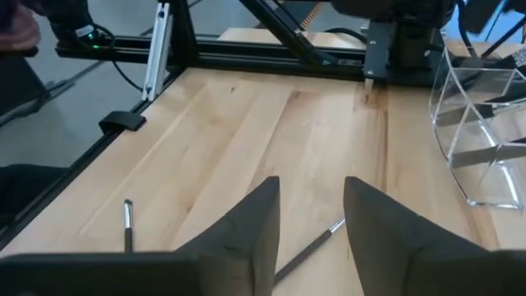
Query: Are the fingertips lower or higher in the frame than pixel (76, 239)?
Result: higher
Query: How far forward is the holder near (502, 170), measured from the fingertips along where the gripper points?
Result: ~18.8 centimetres
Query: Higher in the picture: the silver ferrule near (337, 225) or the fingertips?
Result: the fingertips
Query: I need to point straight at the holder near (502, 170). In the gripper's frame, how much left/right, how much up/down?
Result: 21.6 centimetres to the right and 8.7 centimetres down
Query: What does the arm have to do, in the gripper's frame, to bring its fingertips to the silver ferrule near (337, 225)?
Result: 3.6 centimetres to the right, 11.5 centimetres down and 13.3 centimetres forward
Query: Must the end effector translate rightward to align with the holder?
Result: yes
